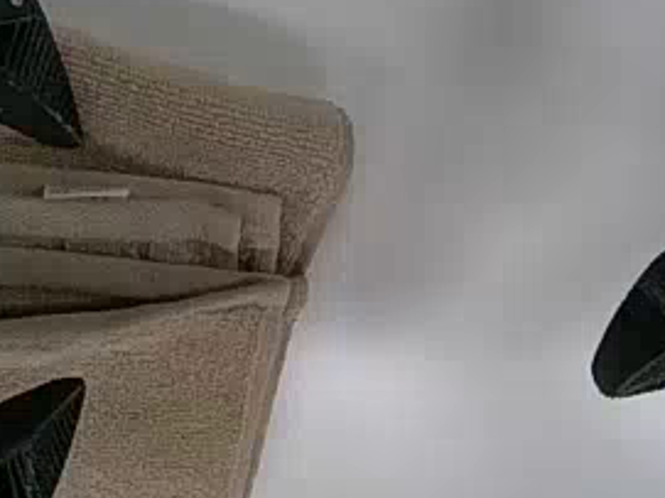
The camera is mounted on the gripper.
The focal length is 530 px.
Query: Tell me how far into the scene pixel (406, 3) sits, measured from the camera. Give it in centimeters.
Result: About 24.5 centimeters.
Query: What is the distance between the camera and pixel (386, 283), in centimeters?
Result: About 29.1 centimeters.
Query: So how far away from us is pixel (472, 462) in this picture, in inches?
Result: Its depth is about 14.6 inches.
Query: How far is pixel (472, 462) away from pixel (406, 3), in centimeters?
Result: It comes to 29.3 centimeters.
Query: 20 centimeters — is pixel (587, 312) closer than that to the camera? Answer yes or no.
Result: No.
